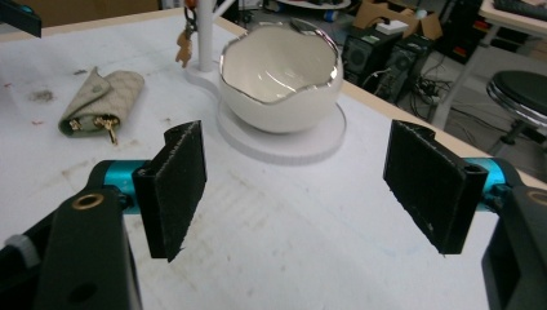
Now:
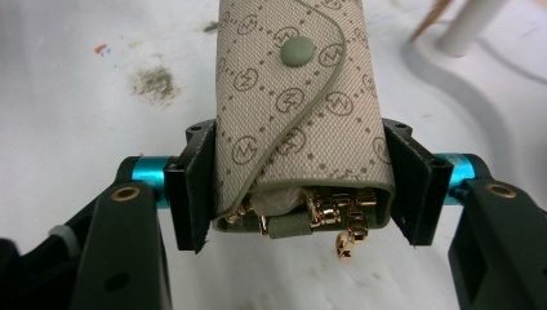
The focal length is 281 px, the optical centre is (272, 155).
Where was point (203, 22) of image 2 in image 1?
[73, 70]
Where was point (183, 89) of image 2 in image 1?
[59, 97]
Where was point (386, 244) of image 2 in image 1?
[155, 137]
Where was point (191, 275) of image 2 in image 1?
[57, 156]
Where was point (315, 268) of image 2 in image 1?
[119, 147]
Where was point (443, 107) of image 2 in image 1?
[199, 92]
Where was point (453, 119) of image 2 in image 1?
[202, 96]
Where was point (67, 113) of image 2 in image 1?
out of view
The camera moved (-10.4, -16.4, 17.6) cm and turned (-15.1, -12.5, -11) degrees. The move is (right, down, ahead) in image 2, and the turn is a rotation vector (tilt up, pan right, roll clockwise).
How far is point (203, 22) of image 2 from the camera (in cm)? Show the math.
In image 1: (73, 70)
Lens distortion: small
With the camera's turn undone = (73, 70) rotated by (15.1, 12.5, 11) degrees = (161, -36)
Shift in y = -36 − 22 = -58 px
Pixels from centre = -36 − 155 = -191 px
Depth = (focal length × move down − pixels from centre × move ahead) ÷ shift = (281 × (-16.4) − (-191) × 17.6) ÷ (-58) = (-4608.4 − (-3361.6)) ÷ (-58) = -1246.8 ÷ (-58) = 21.5 cm
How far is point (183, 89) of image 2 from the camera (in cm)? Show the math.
In image 1: (59, 97)
Lens distortion: small
With the camera's turn undone = (59, 97) rotated by (15.1, 12.5, 11) degrees = (147, -8)
Shift in y = -8 − 89 = -97 px
Pixels from centre = -8 − 155 = -163 px
Depth = (focal length × move down − pixels from centre × move ahead) ÷ shift = (281 × (-16.4) − (-163) × 17.6) ÷ (-97) = (-4608.4 − (-2868.8)) ÷ (-97) = -1739.6 ÷ (-97) = 17.9 cm
